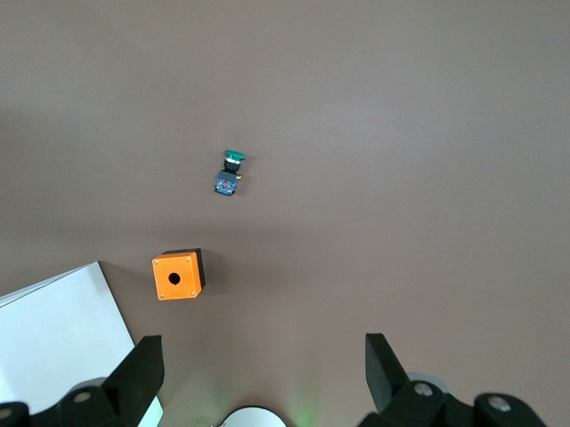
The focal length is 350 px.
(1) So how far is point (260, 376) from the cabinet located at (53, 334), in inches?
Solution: approx. 15.2 inches
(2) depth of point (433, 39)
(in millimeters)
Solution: approx. 600 millimeters
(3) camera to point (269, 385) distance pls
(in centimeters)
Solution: approx. 71.1 centimeters
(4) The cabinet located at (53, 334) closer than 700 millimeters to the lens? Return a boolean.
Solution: true
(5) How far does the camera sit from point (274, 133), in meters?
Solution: approx. 0.635 meters
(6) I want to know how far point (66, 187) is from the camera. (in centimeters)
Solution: approx. 66.6 centimeters
